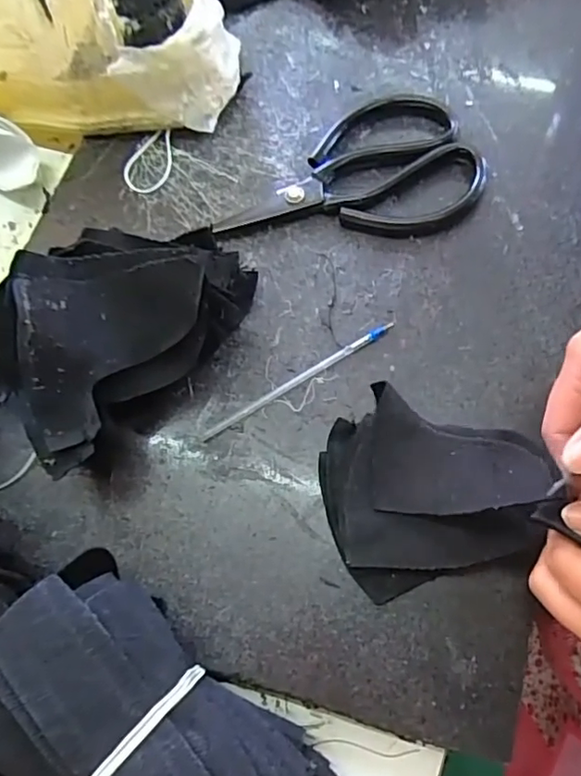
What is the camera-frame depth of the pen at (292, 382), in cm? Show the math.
Opposite edges: (201, 440), (393, 323)
True size parallel to the image plane ≈ 12.7 cm
Size in pixels = √((393 − 201)² + (440 − 323)²) = 225 px
Focal length ≈ 560 px
Distance = focal length × true size ÷ size in pixels = 560 × 12.7 ÷ 225 = 31.6 cm
